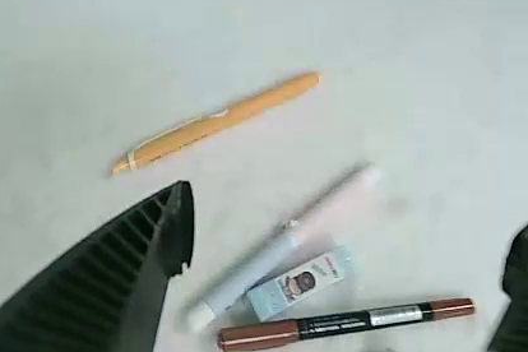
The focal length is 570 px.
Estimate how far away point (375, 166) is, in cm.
34.1
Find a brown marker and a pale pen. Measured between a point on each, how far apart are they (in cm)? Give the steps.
Brown marker: at (348, 320), depth ≈ 29.5 cm
Pale pen: at (286, 242), depth ≈ 31.5 cm
Gap across the image ≈ 4.6 cm
Depth gap = 31.5 - 29.5 = 2.0 cm
Total distance = √(gap across the image² + depth gap²) = √(4.6² + 2.0²) = 5.0 cm
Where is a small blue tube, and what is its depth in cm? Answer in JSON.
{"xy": [299, 285], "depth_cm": 30.6}
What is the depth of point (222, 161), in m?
0.334
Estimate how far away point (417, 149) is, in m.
0.347
